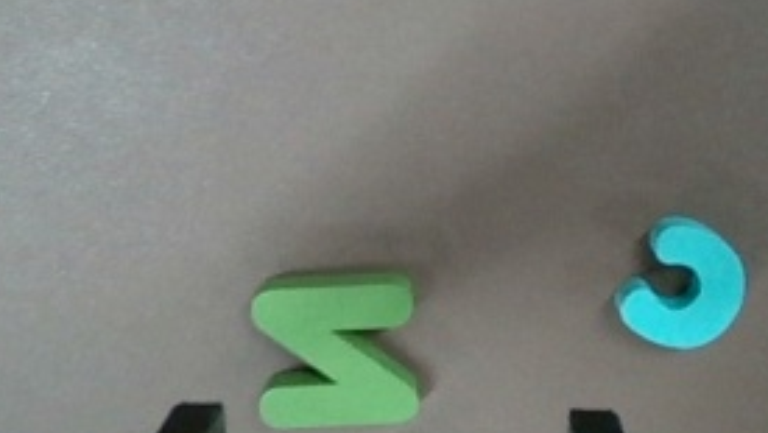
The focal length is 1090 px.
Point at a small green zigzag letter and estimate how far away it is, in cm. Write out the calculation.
Position in the image: (336, 350)
Opposite edges: (330, 270), (339, 427)
Apparent size = √((339 − 330)² + (427 − 270)²) = 157 px
Physical size ≈ 3.2 cm
Distance = focal length × physical size / apparent size = 1090 × 3.2 / 157 = 22.2 cm
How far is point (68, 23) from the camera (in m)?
0.209
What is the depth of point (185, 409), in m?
0.154
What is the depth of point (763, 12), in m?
0.211
